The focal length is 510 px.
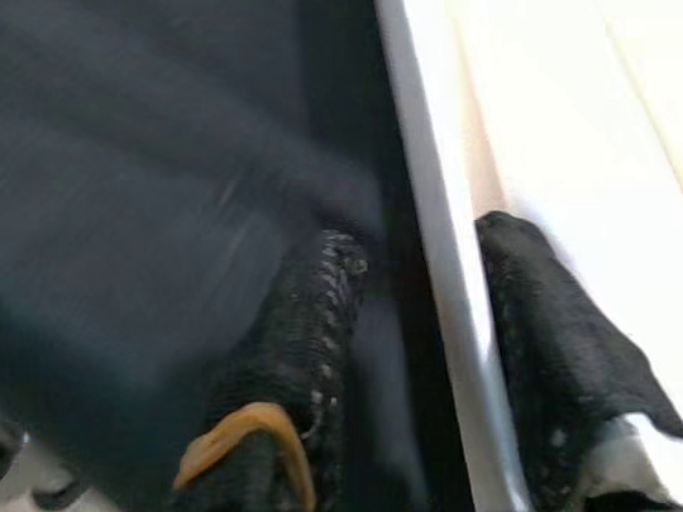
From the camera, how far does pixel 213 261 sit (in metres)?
0.123

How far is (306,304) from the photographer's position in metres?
0.071

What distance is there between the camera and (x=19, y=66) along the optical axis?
139 millimetres

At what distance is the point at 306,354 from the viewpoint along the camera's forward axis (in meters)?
0.065

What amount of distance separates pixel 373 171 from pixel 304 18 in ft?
0.190

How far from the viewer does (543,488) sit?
6.5 cm

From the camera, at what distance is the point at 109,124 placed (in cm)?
13.6

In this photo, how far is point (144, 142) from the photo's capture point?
0.135m

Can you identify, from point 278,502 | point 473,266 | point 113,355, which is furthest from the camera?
point 113,355

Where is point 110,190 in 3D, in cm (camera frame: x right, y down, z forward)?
(-5.7, -1.6, 12.9)

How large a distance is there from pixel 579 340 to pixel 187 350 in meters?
0.083

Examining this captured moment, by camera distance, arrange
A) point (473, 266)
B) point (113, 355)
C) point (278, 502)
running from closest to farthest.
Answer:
1. point (278, 502)
2. point (473, 266)
3. point (113, 355)

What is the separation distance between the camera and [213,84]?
144 mm

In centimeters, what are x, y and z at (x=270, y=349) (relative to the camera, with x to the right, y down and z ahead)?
(-0.9, 1.2, 6.5)

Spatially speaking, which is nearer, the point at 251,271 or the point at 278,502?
the point at 278,502

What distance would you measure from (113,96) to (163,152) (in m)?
0.024

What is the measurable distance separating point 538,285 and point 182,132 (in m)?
0.102

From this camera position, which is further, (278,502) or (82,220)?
(82,220)

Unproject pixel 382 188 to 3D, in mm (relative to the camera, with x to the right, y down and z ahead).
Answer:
(11, -17, 132)

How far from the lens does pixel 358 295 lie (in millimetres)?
88

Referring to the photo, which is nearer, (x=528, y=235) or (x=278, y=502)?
(x=278, y=502)

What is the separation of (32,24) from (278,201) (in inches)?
3.46
